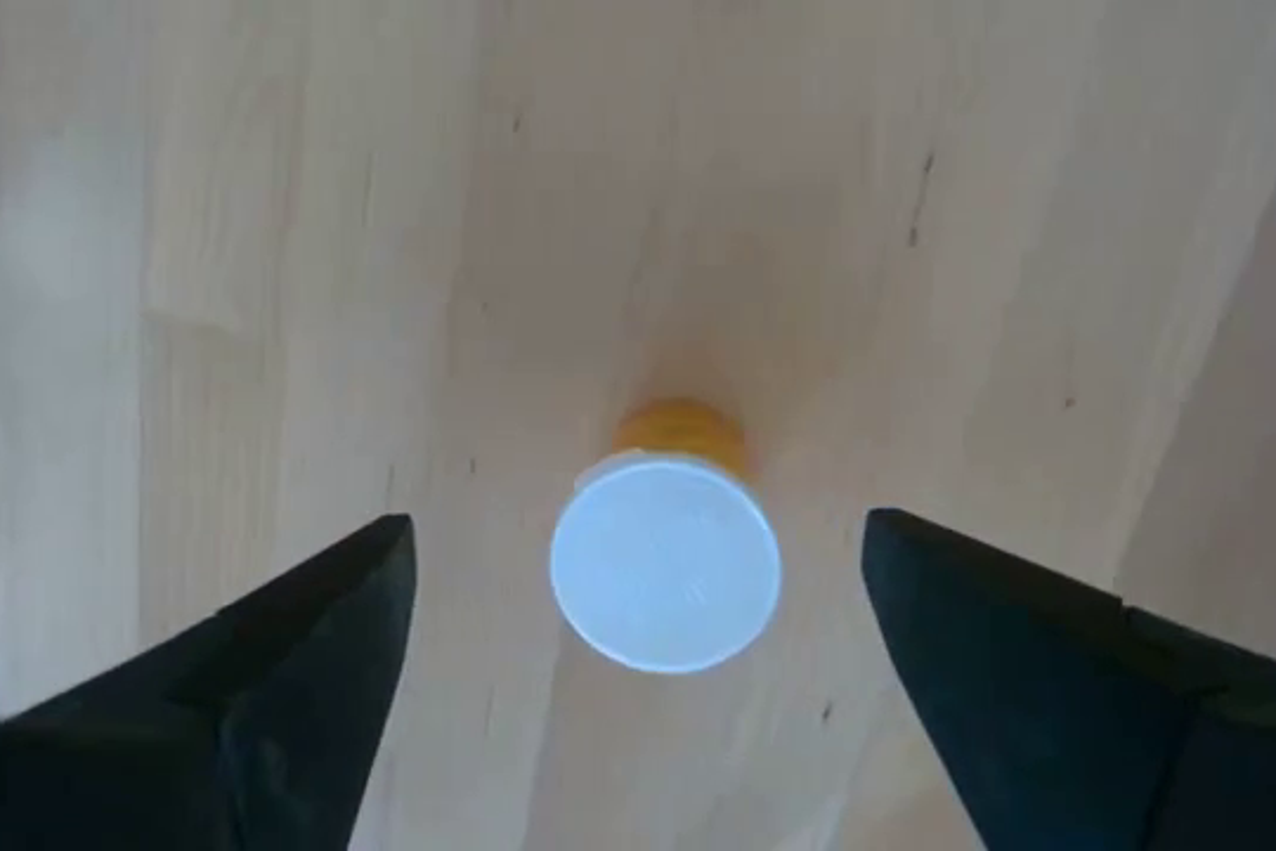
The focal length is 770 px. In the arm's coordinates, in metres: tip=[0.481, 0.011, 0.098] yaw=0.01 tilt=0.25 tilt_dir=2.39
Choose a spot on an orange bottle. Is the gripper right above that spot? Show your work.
Orange bottle: pixel (667, 549)
Going straight down, the gripper lands at: (659, 481)
Offset right in the picture ≈ 0.002 m
Offset up in the picture ≈ -0.013 m
Picture right, in the arm's axes = (cos(yaw), sin(yaw)) = (cos(0.01), sin(0.01)) = (1.000, 0.010)
Picture up, in the arm's axes = (-sin(yaw), cos(yaw)) = (-0.010, 1.000)
Move = offset right * picture right + offset up * picture up = 0.002 * (1.000, 0.010) + (-0.013) * (-0.010, 1.000) = (0.002, -0.013) m
Target = tip + move = (0.481, 0.011) + (0.002, -0.013) = (0.483, -0.002) m
Distance to move = sqrt(0.002^2 + (-0.013)^2) = 0.013 m
Lined up (within 0.02 m)? 0.013 < 0.02, so yes
